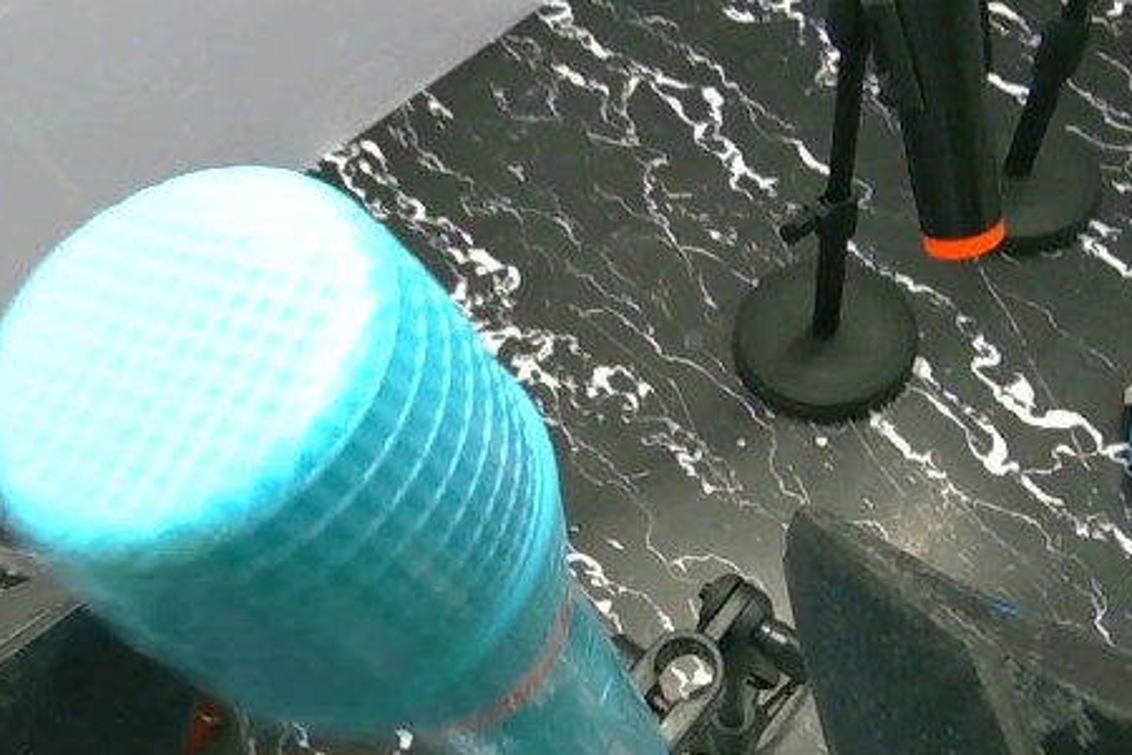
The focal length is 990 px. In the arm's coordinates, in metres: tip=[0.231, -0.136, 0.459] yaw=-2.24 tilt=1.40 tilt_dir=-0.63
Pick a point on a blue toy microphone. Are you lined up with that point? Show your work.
Blue toy microphone: at (252, 436)
Going straight down, the gripper lands at: (504, 528)
Gap right in the image ≈ -0.003 m
Gap up in the image ≈ -0.025 m, ignoring height (the point only appears above the landing spot because of the viewpoint)
Image right, in the arm's axes = (cos(yaw), sin(yaw)) = (cos(-2.24), sin(-2.24)) = (-0.620, -0.784)
Image up, in the arm's axes = (-sin(yaw), cos(yaw)) = (0.784, -0.620)
Move = gap right × image right + gap up × image up = -0.003 × (-0.620, -0.784) + (-0.025) × (0.784, -0.620) = (-0.018, 0.018) m
Goal = tip + move = (0.231, -0.136) + (-0.018, 0.018) = (0.213, -0.118) m
Distance to move = √((-0.018)² + 0.018²) = 0.025 m
Lined up (within 0.02 m)? 0.025 ≥ 0.02, so no
